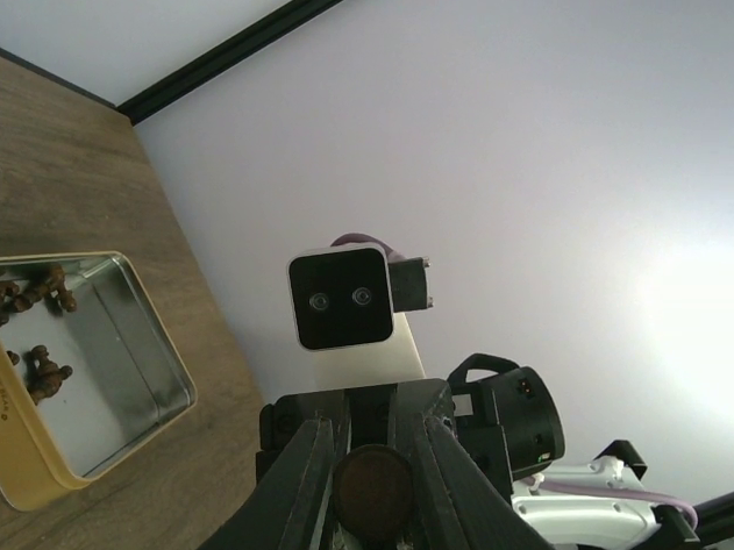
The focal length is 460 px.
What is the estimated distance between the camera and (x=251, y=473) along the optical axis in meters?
0.612

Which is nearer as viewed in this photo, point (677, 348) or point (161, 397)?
point (161, 397)

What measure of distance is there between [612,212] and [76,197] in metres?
0.761

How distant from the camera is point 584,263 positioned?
72.7 cm

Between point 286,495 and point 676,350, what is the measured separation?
82.7cm

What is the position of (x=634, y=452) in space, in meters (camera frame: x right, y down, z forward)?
(0.242, 0.161, 0.405)

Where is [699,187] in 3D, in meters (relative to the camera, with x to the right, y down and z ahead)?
(0.520, -0.136, 0.702)

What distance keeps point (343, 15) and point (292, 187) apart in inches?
11.93

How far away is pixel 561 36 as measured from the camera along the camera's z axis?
72.8cm

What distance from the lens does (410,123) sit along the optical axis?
2.489 feet

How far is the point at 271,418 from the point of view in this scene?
194mm

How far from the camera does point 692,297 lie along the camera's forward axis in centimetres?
70.6

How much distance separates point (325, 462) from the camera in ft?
0.250

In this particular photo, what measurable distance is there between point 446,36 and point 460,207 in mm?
283

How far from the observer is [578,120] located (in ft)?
2.379

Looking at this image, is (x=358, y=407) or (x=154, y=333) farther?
(x=154, y=333)

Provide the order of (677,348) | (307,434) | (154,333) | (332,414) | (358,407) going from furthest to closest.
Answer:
(677,348), (154,333), (358,407), (332,414), (307,434)

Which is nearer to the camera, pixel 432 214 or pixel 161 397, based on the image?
pixel 161 397

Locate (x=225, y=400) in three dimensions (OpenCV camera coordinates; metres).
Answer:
(-0.199, 0.176, 0.637)

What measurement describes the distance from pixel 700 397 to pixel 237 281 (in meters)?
0.781

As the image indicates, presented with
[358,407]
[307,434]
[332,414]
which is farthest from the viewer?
[358,407]

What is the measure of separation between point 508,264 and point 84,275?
1.941 ft

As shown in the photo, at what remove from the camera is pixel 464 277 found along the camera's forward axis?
751mm
